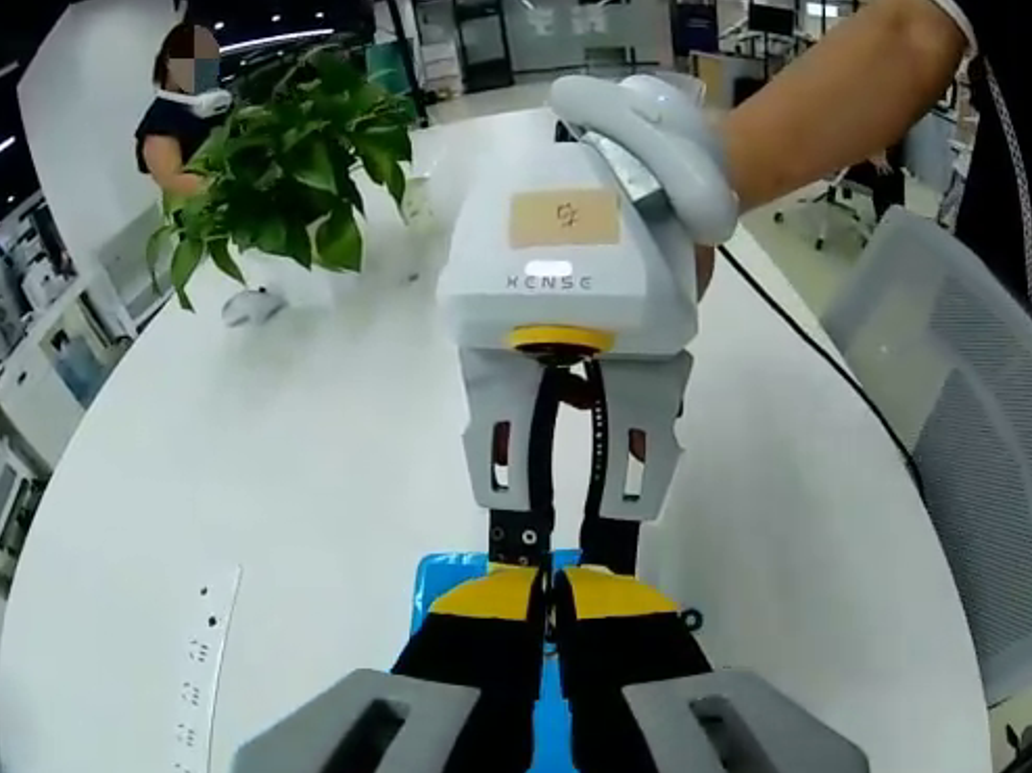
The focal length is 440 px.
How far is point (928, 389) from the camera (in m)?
0.301
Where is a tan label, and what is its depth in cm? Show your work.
Pixel: (546, 216)
Opposite edges: (509, 219), (618, 215)
Span in pixels = √((618 - 509)² + (219 - 215)²) = 109 px
True span ≈ 2.5 cm
Depth = focal length · true span / span in pixels = 440 · 2.5 / 109 = 10.1 cm
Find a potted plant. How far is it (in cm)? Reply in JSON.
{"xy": [310, 118], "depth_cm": 41.0}
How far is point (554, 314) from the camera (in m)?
0.097
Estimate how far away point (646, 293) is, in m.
0.092
